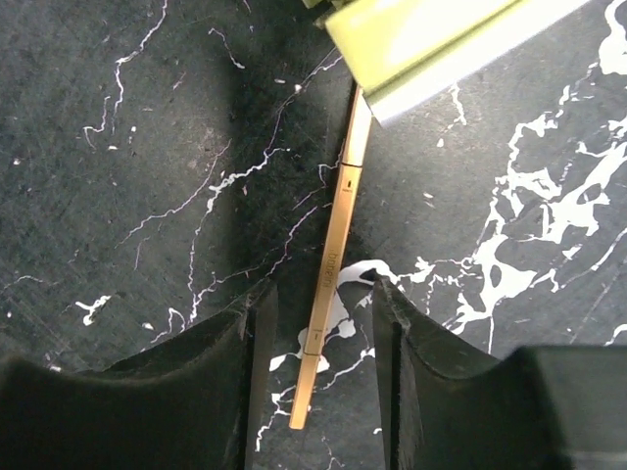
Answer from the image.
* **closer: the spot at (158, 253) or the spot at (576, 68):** the spot at (576, 68)
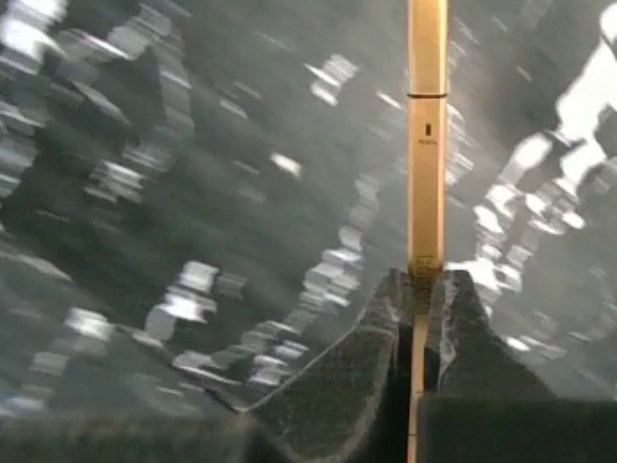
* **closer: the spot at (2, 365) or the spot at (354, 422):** the spot at (354, 422)
